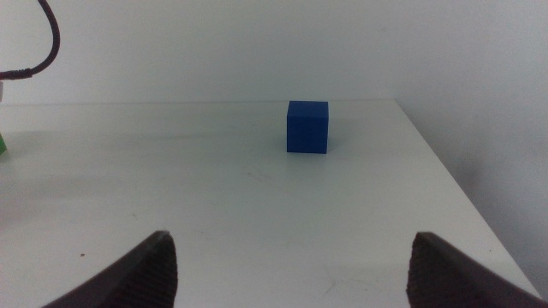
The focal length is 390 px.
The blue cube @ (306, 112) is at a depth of 47.3 cm.
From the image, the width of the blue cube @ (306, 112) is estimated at 4.9 cm.
